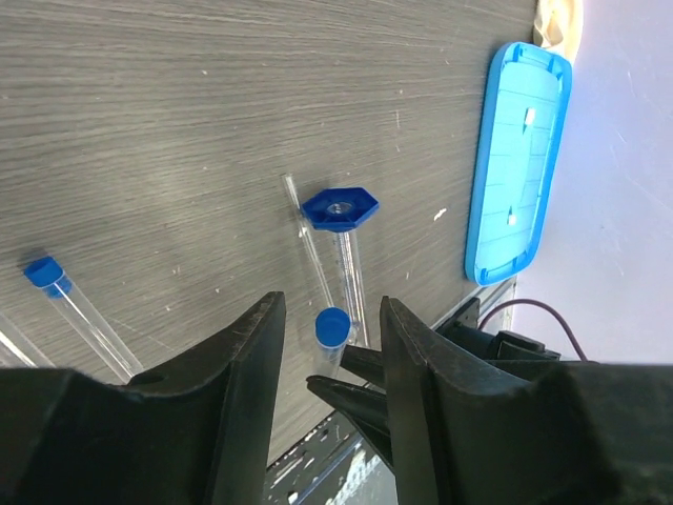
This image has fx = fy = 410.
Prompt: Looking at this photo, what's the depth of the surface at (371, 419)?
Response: 0.191 m

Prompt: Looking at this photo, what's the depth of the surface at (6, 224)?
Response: 0.175 m

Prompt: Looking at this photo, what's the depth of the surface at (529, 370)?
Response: 0.180 m

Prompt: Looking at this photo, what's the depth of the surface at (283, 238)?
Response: 0.304 m

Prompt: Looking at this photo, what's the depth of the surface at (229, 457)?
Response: 0.074 m

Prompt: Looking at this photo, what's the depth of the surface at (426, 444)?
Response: 0.073 m

